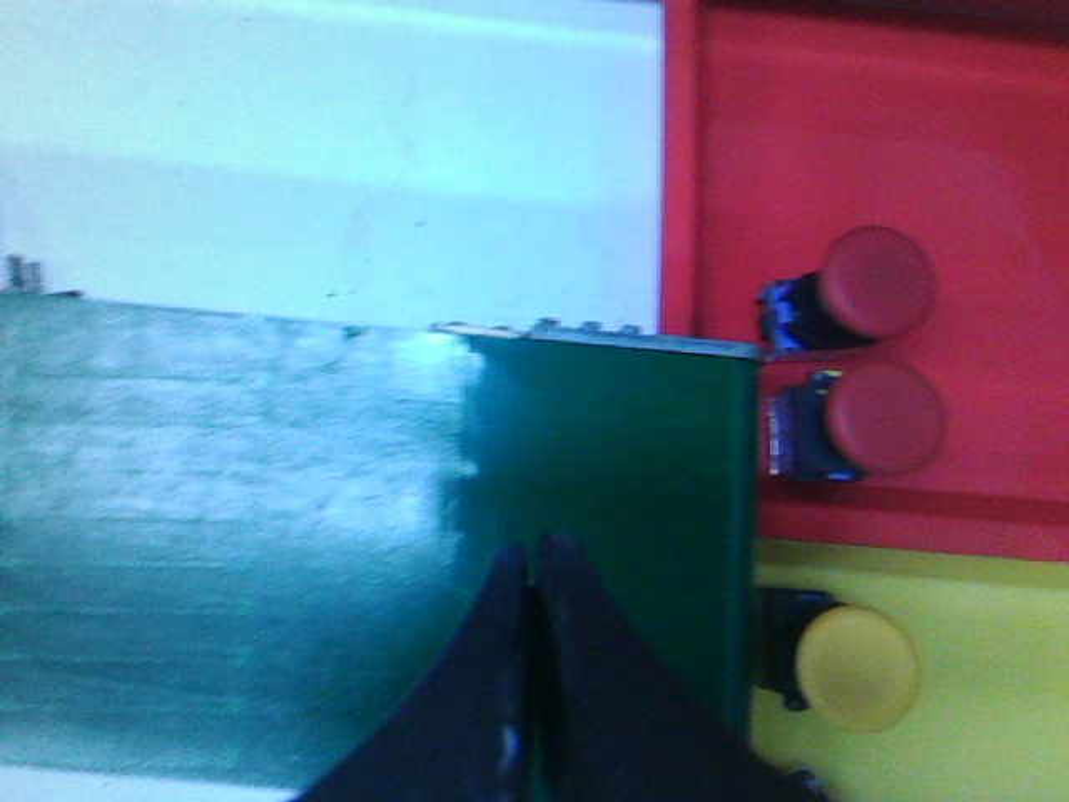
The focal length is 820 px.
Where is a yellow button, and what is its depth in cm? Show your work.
Pixel: (856, 660)
Opposite edges: (800, 640), (915, 697)
Apparent span = sqrt((915 - 800)^2 + (697 - 640)^2) = 128 px
Actual span: about 3.9 cm
Distance from the camera = focal length * actual span / apparent span = 820 * 3.9 / 128 = 25.0 cm
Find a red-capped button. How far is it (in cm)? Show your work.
Pixel: (886, 413)
Opposite edges: (825, 419), (944, 419)
Apparent span = 944 - 825 = 119 px
Actual span: about 3.7 cm
Distance from the camera = focal length * actual span / apparent span = 820 * 3.7 / 119 = 25.5 cm
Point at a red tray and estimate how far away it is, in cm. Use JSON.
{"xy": [814, 126], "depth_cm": 36.1}
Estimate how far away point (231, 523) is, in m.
0.26
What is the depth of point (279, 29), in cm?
35.6
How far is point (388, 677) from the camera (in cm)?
25.3
